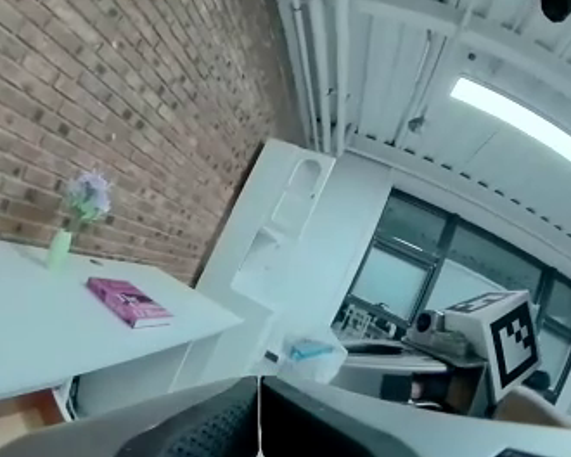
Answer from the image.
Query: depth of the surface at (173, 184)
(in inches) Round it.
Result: Approximately 54 in.
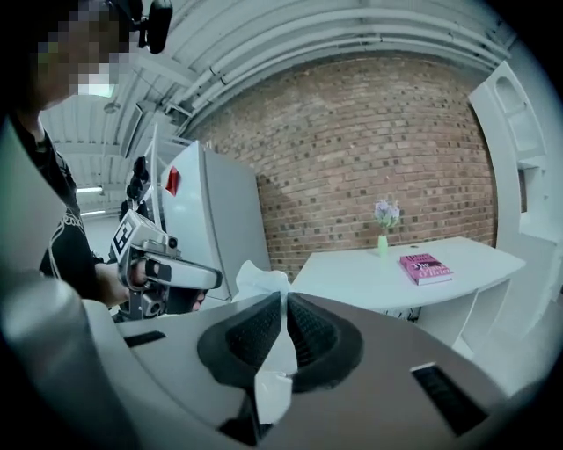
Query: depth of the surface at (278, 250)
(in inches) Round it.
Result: Approximately 48 in.
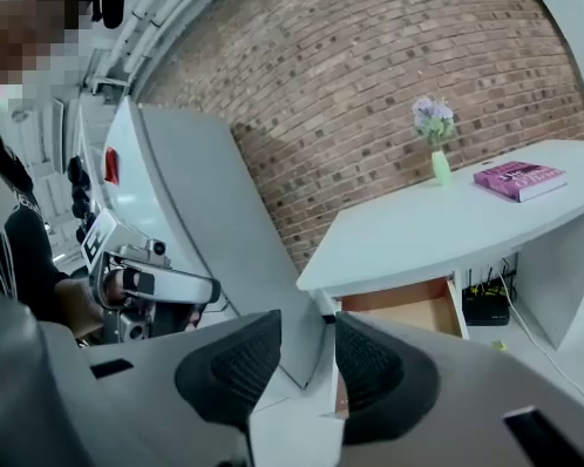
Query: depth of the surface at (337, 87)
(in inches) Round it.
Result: Approximately 28 in.
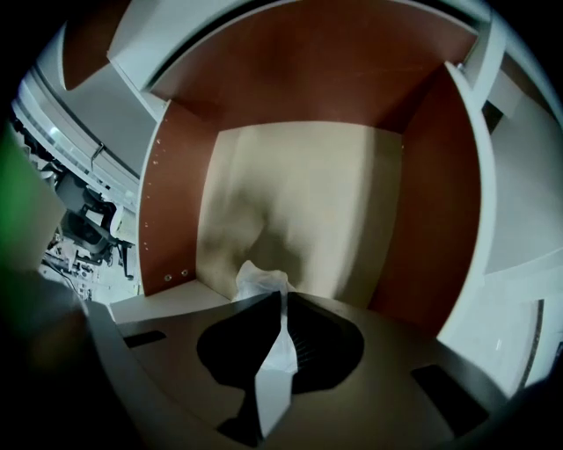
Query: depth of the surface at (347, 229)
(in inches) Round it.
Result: Approximately 6 in.
